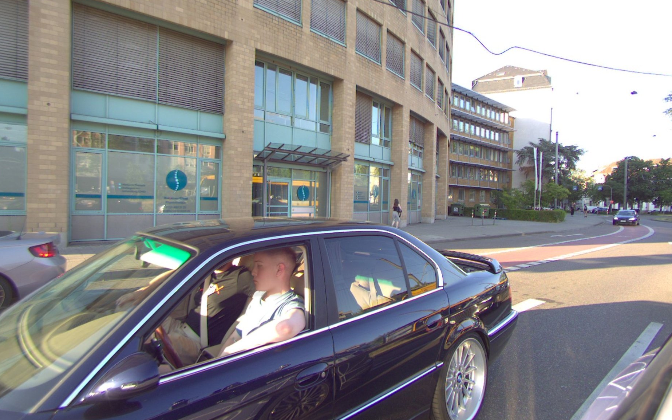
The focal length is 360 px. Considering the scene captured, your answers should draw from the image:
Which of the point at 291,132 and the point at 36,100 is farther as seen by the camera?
the point at 291,132

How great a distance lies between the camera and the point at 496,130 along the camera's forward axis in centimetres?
5576

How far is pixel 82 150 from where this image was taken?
35.1ft

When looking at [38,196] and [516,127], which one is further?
[516,127]

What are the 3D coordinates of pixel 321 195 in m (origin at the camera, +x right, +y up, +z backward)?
(-0.69, 0.67, -17.00)

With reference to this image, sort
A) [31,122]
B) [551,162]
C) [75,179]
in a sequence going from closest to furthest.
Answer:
[31,122] < [75,179] < [551,162]

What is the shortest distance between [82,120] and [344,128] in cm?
994

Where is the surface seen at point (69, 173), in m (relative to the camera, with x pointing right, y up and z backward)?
(-7.78, 1.03, -10.41)

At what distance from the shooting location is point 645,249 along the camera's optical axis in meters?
13.6

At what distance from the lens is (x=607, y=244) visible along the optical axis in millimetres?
15233

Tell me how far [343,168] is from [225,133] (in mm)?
5704

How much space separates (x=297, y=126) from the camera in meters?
15.5

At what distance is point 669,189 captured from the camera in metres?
79.2

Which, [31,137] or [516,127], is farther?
[516,127]

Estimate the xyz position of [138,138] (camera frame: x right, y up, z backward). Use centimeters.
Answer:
(-677, 237, -1226)

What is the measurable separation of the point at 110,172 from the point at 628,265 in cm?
1493

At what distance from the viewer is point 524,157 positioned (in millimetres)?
55277

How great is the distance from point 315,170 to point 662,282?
12.1 meters

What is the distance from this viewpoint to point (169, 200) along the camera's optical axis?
1221cm

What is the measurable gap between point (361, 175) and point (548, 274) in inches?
453

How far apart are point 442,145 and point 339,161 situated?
16.7m

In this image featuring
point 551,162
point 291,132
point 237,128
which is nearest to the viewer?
point 237,128

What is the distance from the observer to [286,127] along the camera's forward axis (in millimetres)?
15161
